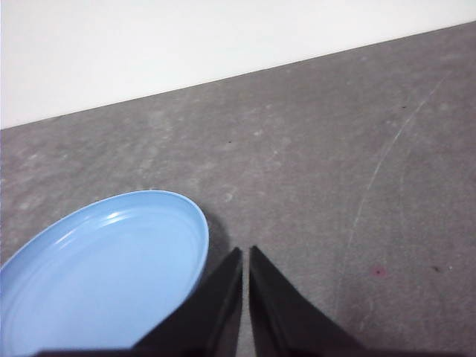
offset fingertips→the blue plate @ (105, 271), gripper frame, all three axes
Answer in mm. Answer in a sentence.

126 mm to the left, 118 mm down and 149 mm forward to get there.

